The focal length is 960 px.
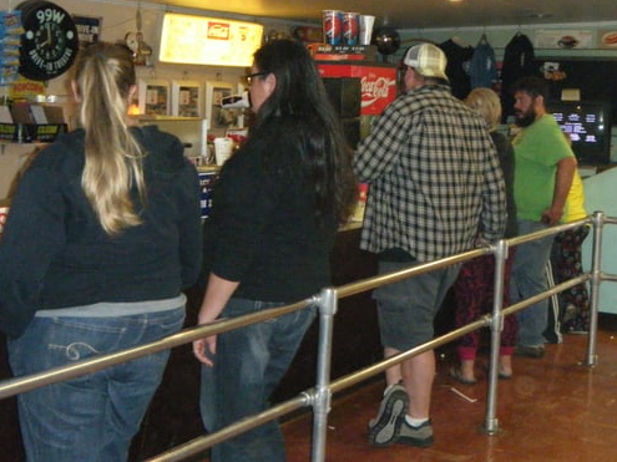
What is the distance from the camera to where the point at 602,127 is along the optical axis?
9161 mm

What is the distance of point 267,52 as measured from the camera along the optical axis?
2.87 meters

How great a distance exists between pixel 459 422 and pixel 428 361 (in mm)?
588

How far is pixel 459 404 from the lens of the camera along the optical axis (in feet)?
15.3

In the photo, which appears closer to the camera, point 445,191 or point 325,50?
point 445,191

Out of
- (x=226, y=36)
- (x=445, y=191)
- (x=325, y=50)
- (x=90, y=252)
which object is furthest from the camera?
(x=226, y=36)

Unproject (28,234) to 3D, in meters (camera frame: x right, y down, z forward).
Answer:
(-0.64, 0.01, 2.23)

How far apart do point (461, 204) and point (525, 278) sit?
5.44ft

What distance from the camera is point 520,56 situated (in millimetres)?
9522

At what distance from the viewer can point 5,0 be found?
7.48 meters

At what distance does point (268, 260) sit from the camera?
2.90 meters

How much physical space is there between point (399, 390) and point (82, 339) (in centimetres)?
205

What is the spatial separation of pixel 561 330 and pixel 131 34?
4644 millimetres

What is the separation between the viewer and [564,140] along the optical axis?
17.5ft

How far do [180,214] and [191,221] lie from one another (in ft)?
0.23

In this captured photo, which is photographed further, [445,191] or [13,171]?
[13,171]

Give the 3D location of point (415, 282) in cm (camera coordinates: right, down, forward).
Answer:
(43, 20, 381)

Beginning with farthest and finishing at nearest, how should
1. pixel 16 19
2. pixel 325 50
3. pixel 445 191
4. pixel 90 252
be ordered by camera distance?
pixel 16 19 → pixel 325 50 → pixel 445 191 → pixel 90 252

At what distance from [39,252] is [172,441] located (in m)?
1.72

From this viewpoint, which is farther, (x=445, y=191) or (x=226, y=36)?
(x=226, y=36)

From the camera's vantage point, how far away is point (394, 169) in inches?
150

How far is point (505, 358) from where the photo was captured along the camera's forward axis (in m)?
5.19

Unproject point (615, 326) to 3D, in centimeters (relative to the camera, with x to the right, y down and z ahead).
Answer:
(206, 65, 638)
